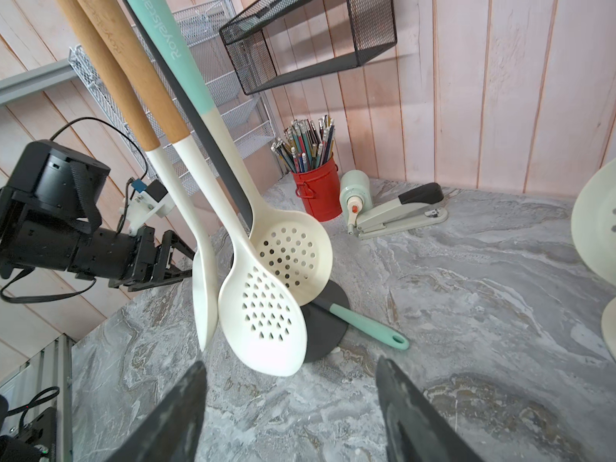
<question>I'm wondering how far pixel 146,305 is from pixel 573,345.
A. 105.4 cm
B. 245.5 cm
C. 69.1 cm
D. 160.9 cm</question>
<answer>C</answer>
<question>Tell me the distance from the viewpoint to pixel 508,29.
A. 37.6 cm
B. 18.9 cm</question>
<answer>A</answer>
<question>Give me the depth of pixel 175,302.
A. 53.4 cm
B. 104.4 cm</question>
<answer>A</answer>
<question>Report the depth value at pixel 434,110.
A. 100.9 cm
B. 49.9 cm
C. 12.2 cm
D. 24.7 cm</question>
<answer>B</answer>
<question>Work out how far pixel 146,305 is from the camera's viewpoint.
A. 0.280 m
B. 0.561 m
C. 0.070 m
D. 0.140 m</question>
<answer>B</answer>
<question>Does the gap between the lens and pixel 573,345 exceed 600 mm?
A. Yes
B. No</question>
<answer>B</answer>
